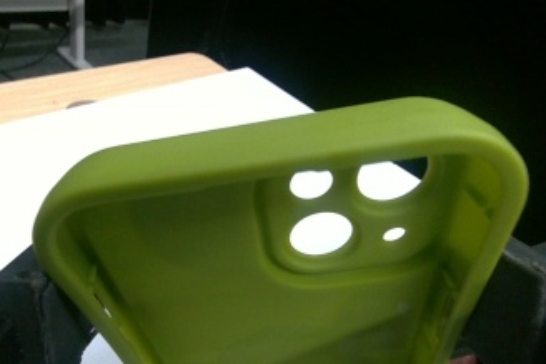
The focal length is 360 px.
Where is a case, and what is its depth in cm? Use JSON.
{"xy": [232, 275], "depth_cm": 7.8}
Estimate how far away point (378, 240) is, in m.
0.077
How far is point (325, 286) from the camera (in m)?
0.082
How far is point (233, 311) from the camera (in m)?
0.085
